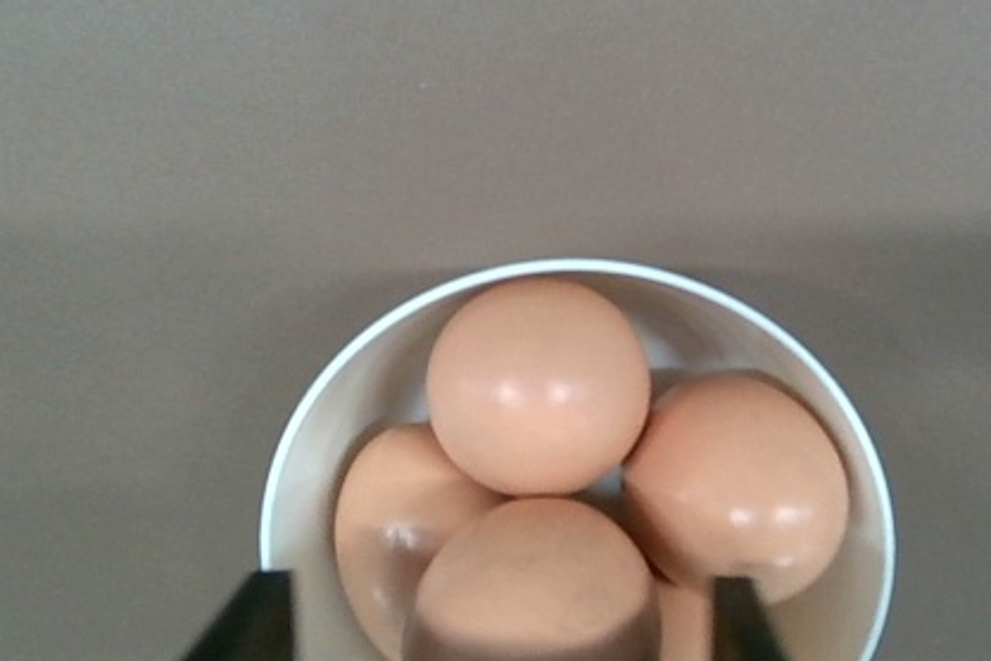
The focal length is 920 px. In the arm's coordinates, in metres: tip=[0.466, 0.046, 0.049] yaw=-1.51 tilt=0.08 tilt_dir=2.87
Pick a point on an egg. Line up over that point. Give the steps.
Egg: at (531, 645)
Going straight down, the gripper lands at: (508, 612)
Gap right in the picture ≈ 0.005 m
Gap up in the picture ≈ 0.007 m, ignoring height (the point only appears below the landing spot because of the viewpoint)
Picture right, in the arm's axes = (cos(yaw), sin(yaw)) = (cos(-1.51), sin(-1.51)) = (0.061, -0.998)
Picture up, in the arm's axes = (-sin(yaw), cos(yaw)) = (0.998, 0.061)
Move = gap right × picture right + gap up × picture up = 0.005 × (0.061, -0.998) + 0.007 × (0.998, 0.061) = (0.007, -0.005) m
Target = tip + move = (0.466, 0.046) + (0.007, -0.005) = (0.473, 0.041) m
Length of the move = √(0.007² + (-0.005)²) = 0.009 m
Lined up to begin with (within 0.02 m)? 0.009 < 0.02, so yes
